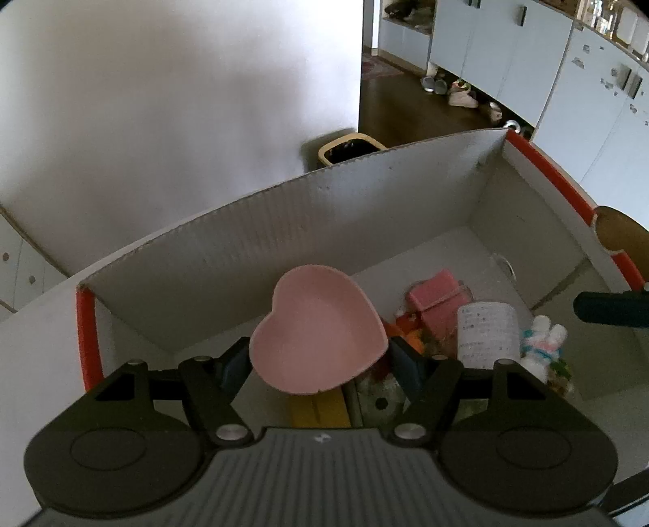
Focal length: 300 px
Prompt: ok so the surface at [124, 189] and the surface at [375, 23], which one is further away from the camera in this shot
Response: The surface at [375, 23]

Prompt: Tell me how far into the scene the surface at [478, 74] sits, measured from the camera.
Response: 145.1 centimetres

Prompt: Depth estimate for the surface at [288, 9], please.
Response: 59.1 centimetres

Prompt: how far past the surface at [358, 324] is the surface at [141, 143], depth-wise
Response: 54.4 centimetres

